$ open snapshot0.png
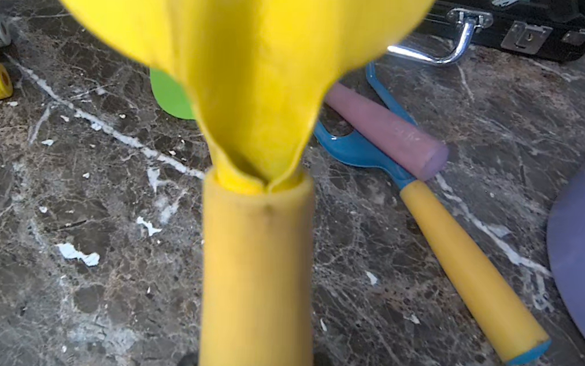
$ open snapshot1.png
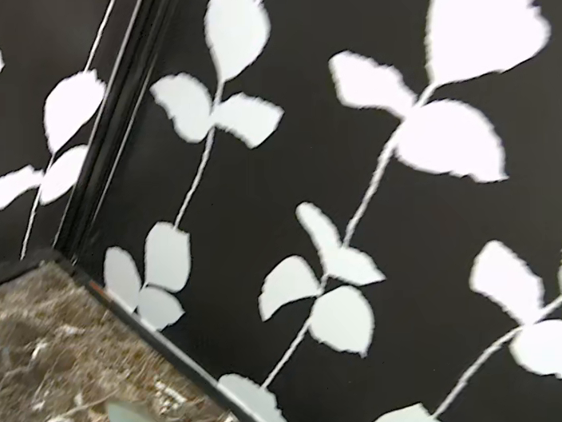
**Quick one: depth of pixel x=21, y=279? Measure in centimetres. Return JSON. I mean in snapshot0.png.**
{"value_cm": 22.4}

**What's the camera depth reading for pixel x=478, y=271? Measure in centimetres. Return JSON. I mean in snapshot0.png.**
{"value_cm": 23.1}

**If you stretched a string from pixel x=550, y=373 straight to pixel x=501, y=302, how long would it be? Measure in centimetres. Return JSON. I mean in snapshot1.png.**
{"value_cm": 8.2}

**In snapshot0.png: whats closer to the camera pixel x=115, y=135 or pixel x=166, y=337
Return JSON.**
{"value": "pixel x=166, y=337"}

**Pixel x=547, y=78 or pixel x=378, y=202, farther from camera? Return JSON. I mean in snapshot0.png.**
{"value": "pixel x=547, y=78"}

